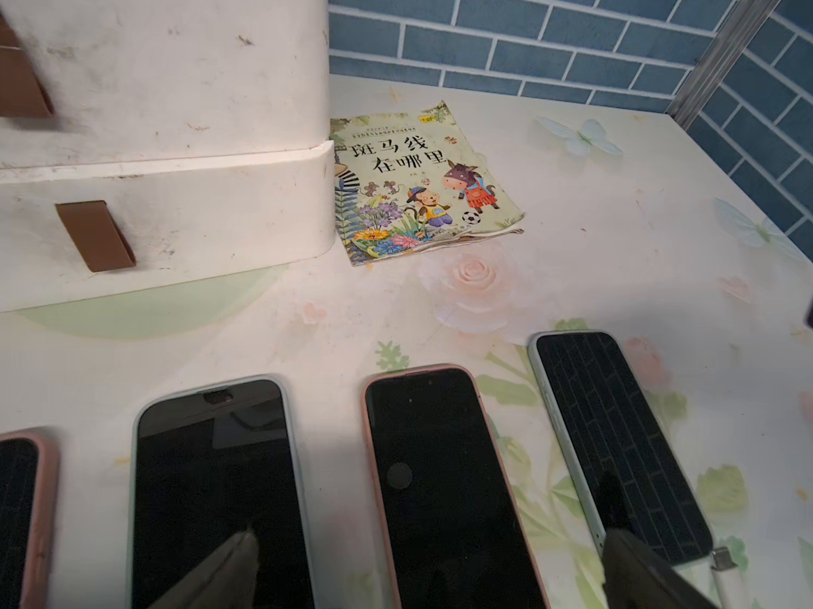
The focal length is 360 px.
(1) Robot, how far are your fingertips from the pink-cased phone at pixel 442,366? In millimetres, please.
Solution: 144mm.
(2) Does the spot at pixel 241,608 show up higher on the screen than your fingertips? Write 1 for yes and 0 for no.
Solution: 0.
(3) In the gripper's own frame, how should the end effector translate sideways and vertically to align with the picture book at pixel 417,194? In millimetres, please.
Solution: 10mm to the left / 46mm up.
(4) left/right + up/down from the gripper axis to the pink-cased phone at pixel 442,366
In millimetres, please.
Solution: 9mm to the right / 36mm down.
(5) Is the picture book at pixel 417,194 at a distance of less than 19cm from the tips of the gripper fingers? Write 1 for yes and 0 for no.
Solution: 0
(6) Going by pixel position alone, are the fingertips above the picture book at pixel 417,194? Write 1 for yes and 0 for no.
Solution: 0.
